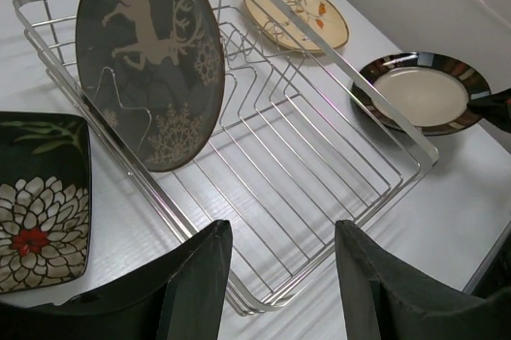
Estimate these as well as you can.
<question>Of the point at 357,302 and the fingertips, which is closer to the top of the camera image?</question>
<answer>The fingertips are nearer the top of the camera image than the point at 357,302.</answer>
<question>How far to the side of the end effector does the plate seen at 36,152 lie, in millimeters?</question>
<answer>263 millimeters left to line up with the plate seen at 36,152.</answer>
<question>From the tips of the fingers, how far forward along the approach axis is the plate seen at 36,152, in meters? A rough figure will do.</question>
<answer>0.19 meters more.</answer>
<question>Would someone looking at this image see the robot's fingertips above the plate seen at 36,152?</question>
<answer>No.</answer>
